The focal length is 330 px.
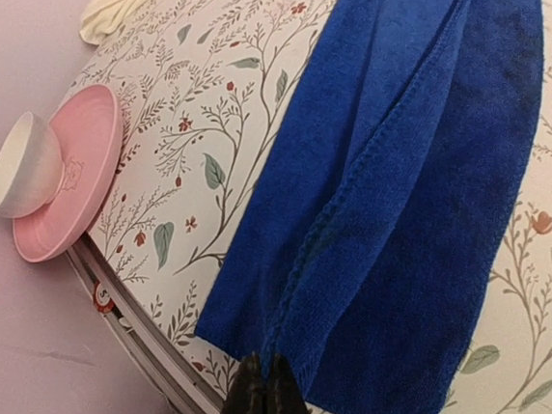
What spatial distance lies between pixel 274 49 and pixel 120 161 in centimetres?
16.9

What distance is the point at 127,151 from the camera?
0.907 feet

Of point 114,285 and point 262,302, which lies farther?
point 114,285

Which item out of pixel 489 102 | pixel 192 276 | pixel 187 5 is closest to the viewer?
pixel 489 102

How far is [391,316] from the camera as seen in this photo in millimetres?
144

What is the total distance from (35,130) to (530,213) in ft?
1.27

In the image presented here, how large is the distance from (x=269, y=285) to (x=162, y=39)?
0.30 meters

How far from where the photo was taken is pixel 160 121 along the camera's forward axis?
10.58 inches

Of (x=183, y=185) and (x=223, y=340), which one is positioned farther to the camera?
(x=183, y=185)

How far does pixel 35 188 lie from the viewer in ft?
0.85

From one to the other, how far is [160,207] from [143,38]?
0.25 metres

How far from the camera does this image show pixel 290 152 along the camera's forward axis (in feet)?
0.64

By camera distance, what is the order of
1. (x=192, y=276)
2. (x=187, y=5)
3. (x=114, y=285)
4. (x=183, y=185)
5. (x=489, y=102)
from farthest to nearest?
(x=187, y=5) → (x=114, y=285) → (x=183, y=185) → (x=192, y=276) → (x=489, y=102)

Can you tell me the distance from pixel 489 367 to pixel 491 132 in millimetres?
119

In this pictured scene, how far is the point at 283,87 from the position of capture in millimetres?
221

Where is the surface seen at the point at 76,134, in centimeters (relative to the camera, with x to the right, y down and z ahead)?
(-22.6, -8.2, 32.1)

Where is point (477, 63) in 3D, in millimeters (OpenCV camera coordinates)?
(124, -87, 162)

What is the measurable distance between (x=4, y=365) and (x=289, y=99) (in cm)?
26.5

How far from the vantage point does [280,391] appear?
0.07 m

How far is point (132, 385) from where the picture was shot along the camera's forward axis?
0.731 ft

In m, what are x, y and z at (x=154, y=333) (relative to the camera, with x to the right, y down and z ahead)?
(-0.090, 0.095, 0.223)

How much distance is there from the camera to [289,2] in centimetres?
25.3

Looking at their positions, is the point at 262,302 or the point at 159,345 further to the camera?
the point at 159,345
